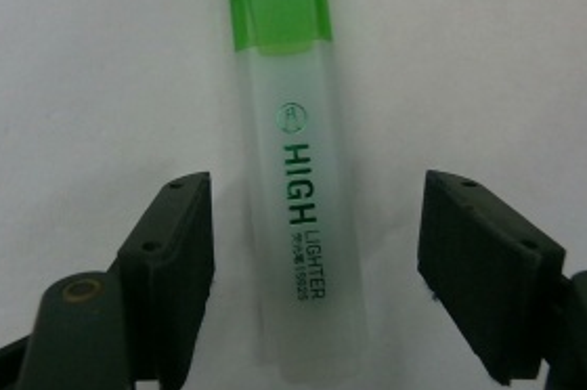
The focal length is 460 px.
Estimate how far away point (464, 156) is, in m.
0.121
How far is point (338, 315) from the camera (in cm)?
10.8
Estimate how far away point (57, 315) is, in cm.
5.9
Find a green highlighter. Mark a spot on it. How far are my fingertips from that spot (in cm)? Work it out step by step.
Where the fingertips would meet: at (319, 204), depth ≈ 11.4 cm
Green highlighter: at (305, 233), depth ≈ 10.7 cm
Ahead = object depth − fingertip depth = 10.7 − 11.4 = -0.7 cm
Right of the fingertips ≈ -0.4 cm
Down from the fingertips ≈ 0.6 cm
Straight-line distance = √(ahead² + right² + down²) = √((-0.7)² + (-0.4)² + 0.6²) = 1.0 cm
